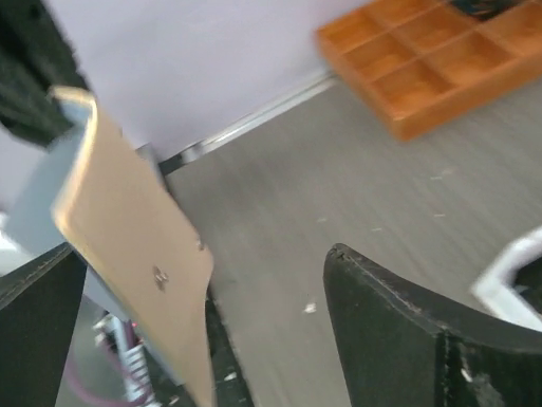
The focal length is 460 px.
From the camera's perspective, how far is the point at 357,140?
67.0 cm

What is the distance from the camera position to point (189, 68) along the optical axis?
0.728 meters

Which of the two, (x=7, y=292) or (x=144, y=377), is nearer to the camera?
(x=7, y=292)

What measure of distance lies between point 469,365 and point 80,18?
668mm

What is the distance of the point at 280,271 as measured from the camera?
0.577 m

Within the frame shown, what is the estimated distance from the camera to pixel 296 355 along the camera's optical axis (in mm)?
510

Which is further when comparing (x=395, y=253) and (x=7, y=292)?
(x=395, y=253)

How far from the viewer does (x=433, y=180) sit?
0.599m

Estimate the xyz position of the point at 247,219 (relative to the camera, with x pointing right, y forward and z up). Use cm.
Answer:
(-3.5, 63.9, -2.2)

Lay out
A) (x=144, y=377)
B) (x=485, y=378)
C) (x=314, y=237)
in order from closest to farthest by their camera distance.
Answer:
(x=485, y=378) → (x=144, y=377) → (x=314, y=237)

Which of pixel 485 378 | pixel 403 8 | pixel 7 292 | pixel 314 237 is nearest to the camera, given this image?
pixel 485 378

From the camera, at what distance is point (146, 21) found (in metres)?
0.646

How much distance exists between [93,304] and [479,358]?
0.627m

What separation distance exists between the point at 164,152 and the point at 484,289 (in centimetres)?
56.2

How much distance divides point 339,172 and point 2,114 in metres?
0.480

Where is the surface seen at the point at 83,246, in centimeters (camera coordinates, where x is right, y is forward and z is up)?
(-5.4, 12.7, -1.3)

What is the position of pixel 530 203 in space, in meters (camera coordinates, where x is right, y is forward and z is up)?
(0.285, 0.547, 0.000)

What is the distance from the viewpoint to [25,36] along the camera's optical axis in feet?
0.651

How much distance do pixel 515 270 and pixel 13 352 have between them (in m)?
0.467

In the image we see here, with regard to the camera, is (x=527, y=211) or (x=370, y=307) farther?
(x=527, y=211)

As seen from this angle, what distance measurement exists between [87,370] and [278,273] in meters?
0.275

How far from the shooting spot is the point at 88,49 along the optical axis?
63.5 centimetres

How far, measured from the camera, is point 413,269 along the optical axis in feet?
1.759
